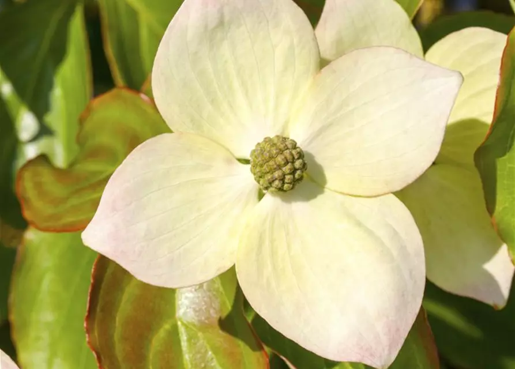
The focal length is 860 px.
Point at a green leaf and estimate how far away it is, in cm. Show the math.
Position in the image: (90, 163)
Edge pixels: (30, 223), (147, 97)
Span in pixels = √((147 − 30)² + (223 − 97)²) = 172 px
Real span ≈ 3.4 cm
Depth = focal length × real span / span in pixels = 860 × 3.4 / 172 = 17.0 cm
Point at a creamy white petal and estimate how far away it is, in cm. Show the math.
Position in the image: (174, 211)
Edge pixels: (106, 256), (247, 166)
Span in pixels = √((247 − 106)² + (256 − 166)²) = 167 px
Real span ≈ 2.7 cm
Depth = focal length × real span / span in pixels = 860 × 2.7 / 167 = 13.9 cm
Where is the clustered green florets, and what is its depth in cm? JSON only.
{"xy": [277, 164], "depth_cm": 14.0}
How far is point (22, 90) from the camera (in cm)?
19.7
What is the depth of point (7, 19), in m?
0.201
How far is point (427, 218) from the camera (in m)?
0.156
